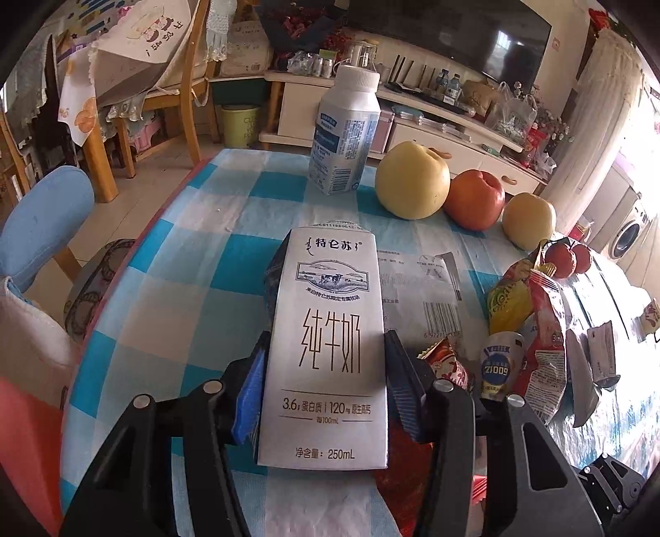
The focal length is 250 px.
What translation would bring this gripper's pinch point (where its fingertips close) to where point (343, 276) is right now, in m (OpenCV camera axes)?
(0.006, -0.033, 0.001)

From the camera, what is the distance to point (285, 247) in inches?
5.89

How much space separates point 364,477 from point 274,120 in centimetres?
135.3

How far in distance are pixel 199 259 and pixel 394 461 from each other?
186 millimetres

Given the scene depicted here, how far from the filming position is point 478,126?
3.368ft

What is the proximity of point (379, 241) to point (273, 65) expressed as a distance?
1.265 metres

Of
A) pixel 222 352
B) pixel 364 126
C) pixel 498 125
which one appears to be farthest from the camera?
pixel 498 125

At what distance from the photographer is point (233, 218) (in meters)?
0.213

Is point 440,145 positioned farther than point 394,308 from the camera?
Yes

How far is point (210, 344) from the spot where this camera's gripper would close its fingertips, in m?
0.075

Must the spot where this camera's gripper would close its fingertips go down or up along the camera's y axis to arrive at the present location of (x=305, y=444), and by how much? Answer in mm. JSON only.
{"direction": "down", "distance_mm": 32}

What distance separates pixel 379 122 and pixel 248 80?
2.249 ft

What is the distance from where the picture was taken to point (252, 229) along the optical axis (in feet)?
0.681

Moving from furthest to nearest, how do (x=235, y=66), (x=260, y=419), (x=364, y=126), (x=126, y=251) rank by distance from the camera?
1. (x=235, y=66)
2. (x=126, y=251)
3. (x=364, y=126)
4. (x=260, y=419)

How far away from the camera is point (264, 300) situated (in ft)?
0.547

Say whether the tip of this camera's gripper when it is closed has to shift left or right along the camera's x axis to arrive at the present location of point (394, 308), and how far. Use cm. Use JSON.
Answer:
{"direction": "right", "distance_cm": 3.9}

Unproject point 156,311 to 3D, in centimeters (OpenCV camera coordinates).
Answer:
(-12.0, 2.6, 14.2)

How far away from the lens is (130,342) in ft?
0.403

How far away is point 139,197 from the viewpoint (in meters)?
0.882

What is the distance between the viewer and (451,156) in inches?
45.66

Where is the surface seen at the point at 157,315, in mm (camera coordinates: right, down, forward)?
(-118, 29, 141)

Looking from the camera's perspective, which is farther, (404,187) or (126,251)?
(126,251)

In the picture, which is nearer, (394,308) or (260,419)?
(260,419)

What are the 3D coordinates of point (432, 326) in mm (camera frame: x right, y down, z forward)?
(65, 34, 153)

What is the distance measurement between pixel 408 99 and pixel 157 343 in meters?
1.319

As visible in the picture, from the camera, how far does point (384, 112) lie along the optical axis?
100.6 cm

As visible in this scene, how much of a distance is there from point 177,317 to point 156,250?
67 mm
